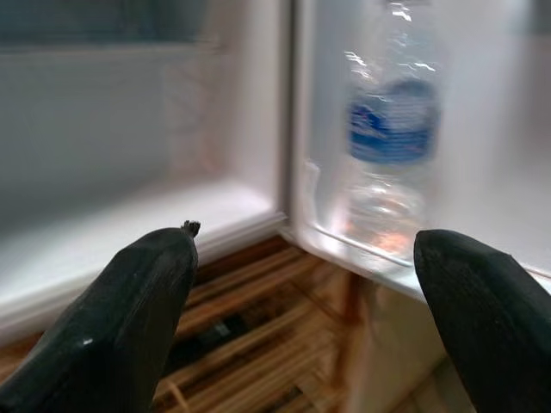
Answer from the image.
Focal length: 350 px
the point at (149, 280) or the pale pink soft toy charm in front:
not in the image
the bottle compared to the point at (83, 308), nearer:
the point at (83, 308)
